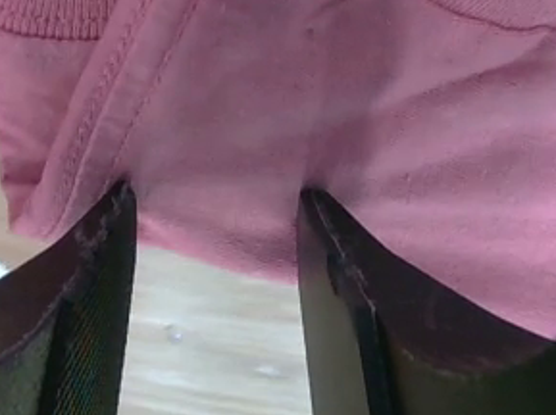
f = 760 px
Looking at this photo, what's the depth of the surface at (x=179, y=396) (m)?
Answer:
0.21m.
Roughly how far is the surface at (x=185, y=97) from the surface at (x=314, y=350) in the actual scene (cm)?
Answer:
5cm.
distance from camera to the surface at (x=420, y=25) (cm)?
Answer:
12cm.
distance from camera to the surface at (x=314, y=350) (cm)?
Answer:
13cm.
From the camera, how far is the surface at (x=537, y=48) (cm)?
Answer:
12cm.
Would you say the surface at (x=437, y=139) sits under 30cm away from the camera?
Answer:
Yes.
